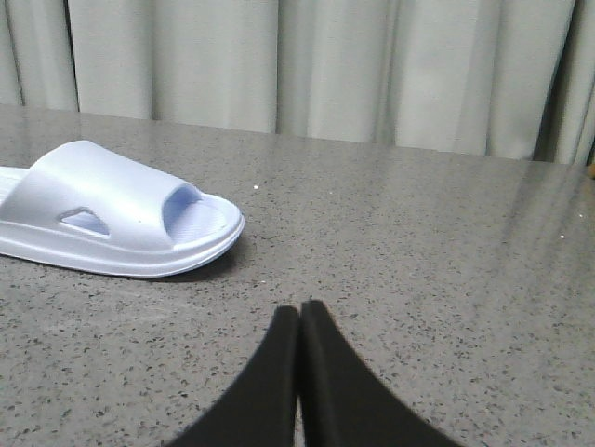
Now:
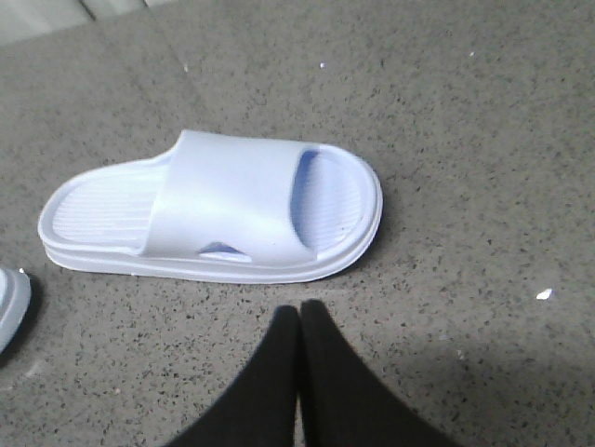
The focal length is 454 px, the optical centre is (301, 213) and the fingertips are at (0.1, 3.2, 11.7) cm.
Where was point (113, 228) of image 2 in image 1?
out of view
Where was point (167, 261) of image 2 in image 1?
[17, 228]
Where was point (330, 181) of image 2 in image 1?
[202, 216]
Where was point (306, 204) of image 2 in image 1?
[177, 223]
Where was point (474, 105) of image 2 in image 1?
[326, 215]
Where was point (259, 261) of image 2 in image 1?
[118, 239]
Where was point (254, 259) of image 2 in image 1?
[113, 235]
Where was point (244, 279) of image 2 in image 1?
[90, 264]
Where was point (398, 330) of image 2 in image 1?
[228, 320]
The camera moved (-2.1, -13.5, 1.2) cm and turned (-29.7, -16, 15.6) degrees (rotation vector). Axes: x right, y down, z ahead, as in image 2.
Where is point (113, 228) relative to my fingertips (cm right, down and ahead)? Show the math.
In image 1: out of view, so can't triangulate
Depth ≈ 31.2 cm
Right of the camera = (x - centre x) × depth / focal length = (113 - 301) × 31.2 / 454 = -12.9 cm
Down from the camera = (y - centre y) × depth / focal length = (228 - 213) × 31.2 / 454 = 1.0 cm
From the fingertips = (right, down, depth) - fingertips = (-12.9, 1.0, 31.2) - (0.1, 3.2, 11.7) = (-13.0, -2.2, 19.5) cm
Between the fingers? no
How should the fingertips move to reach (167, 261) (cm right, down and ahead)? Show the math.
In image 1: (17, 228)
Lens distortion: small
Corrected for the turn = (17, 228) rotated by (29.7, 16, -15.6) degrees = (138, 50)
Disparity in y = 50 - 261 = -211 px
Pixels from centre = 50 - 213 = -163 px
Depth = (focal length × move down - pixels from centre × move ahead) / disparity = (454 × (-13.5) - (-163) × 1.2) / (-211) = (-6129 - (-195.6)) / (-211) = -5933.4 / (-211) = 28.1 cm
Right of the camera = (x - centre x) × depth / focal length = (167 - 301) × 28.1 / 454 = -8.3 cm
Down from the camera = (y - centre y) × depth / focal length = (261 - 213) × 28.1 / 454 = 3.0 cm
From the fingertips = (right, down, depth) - fingertips = (-8.3, 3.0, 28.1) - (0.1, 3.2, 11.7) = (-8.4, -0.2, 16.4) cm
Between the fingers? no
